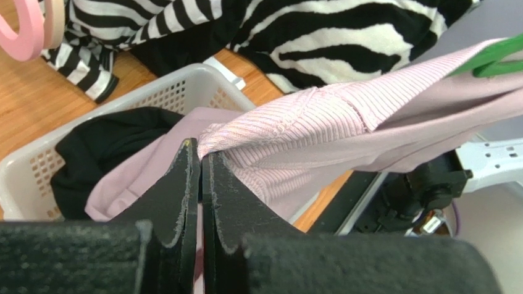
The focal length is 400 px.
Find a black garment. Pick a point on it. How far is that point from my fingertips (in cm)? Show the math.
Where the fingertips would meet: at (201, 151), depth: about 14.9 cm
Black garment: at (111, 137), depth: about 50.2 cm
Forward = object depth - fingertip depth = 50.2 - 14.9 = 35.3 cm
Right of the fingertips: about -11.4 cm
Down from the fingertips: about 2.8 cm
Distance = sqrt(forward^2 + right^2 + down^2) = sqrt(35.3^2 + (-11.4)^2 + 2.8^2) = 37.2 cm
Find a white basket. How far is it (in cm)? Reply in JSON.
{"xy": [196, 88], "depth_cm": 63.0}
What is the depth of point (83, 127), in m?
0.489
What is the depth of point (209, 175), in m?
0.106
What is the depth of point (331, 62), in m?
0.708
